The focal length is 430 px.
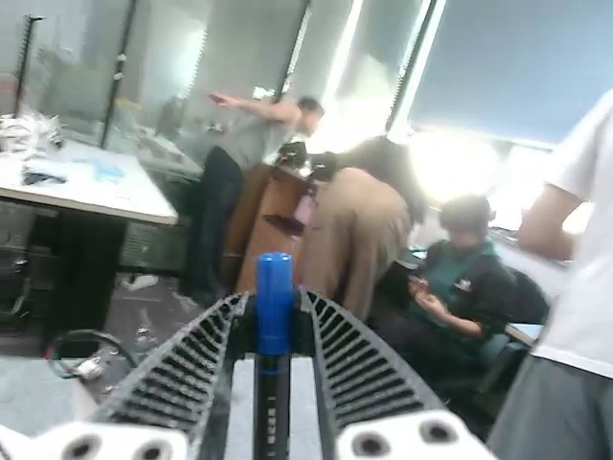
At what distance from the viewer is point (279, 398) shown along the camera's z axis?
0.133m

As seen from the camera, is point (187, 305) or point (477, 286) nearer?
point (477, 286)

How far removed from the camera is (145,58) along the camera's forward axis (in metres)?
2.086

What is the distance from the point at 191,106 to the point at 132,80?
0.297 metres

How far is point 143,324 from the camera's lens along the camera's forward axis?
6.429 ft

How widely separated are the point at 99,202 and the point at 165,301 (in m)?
1.038

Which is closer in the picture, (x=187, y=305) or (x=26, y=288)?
(x=26, y=288)

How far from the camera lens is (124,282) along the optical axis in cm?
226.2

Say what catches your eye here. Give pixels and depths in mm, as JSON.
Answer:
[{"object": "pen", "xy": [273, 317], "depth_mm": 128}]

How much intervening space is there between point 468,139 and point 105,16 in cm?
202.6

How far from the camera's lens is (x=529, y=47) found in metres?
2.380

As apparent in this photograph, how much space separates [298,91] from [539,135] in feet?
4.432

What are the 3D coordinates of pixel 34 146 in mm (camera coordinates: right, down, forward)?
(-928, -280, 1522)

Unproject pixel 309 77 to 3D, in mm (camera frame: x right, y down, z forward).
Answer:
(50, -856, 2497)

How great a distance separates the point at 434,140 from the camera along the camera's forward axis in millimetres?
2727

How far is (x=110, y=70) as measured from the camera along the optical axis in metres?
2.018

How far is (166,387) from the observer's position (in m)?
0.089

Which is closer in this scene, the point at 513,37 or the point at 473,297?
the point at 473,297
